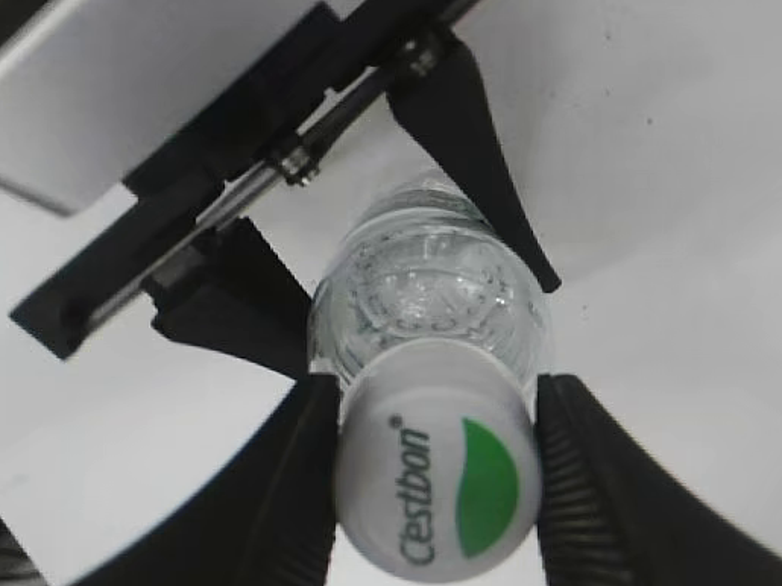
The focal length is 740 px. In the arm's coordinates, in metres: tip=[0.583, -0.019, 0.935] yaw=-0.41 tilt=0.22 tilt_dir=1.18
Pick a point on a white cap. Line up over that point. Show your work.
White cap: pixel (438, 460)
Where the gripper would land: (439, 432)
Gap right in the image ≈ 0.000 m
Gap up in the image ≈ 0.004 m
Image right, in the arm's axes = (cos(yaw), sin(yaw)) = (cos(-0.41), sin(-0.41)) = (0.917, -0.399)
Image up, in the arm's axes = (-sin(yaw), cos(yaw)) = (0.399, 0.917)
Move = gap right · image right + gap up · image up = 0.000 · (0.917, -0.399) + 0.004 · (0.399, 0.917) = (0.002, 0.004) m
New position = tip + move = (0.583, -0.019) + (0.002, 0.004) = (0.585, -0.015) m
Length of the move = √(0.002² + 0.004²) = 0.004 m
Lined up to begin with (within 0.02 m)? 0.004 < 0.02, so yes
